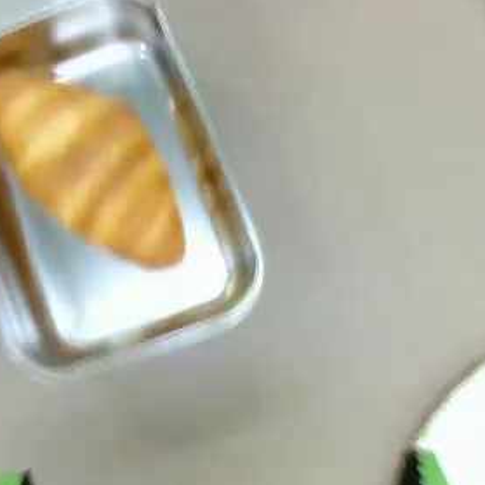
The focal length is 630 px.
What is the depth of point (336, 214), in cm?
34.0
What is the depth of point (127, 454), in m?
0.347
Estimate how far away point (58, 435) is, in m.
0.350
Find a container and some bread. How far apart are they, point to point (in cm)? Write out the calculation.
Container: at (73, 305), depth ~ 34.9 cm
Bread: at (82, 153), depth ~ 30.4 cm
Difference across the image ~ 7.5 cm
Depth difference = 34.9 - 30.4 = 4.5 cm
Distance = sqrt(difference across the image**2 + depth difference**2) = sqrt(7.5**2 + 4.5**2) = 8.7 cm
